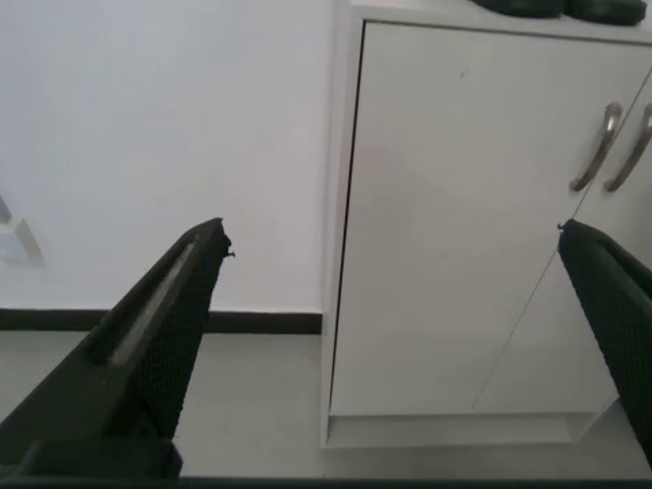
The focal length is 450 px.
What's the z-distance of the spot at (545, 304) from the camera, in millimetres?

Somewhere near 499 millimetres.

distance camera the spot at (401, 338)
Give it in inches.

The depth is 21.0 inches.

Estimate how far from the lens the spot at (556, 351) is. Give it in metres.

Roughly 0.560 metres from the viewpoint.

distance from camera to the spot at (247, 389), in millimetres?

Its depth is about 816 millimetres.

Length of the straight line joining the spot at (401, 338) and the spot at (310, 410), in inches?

That's roughly 13.4 inches.

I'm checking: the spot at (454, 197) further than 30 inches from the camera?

no

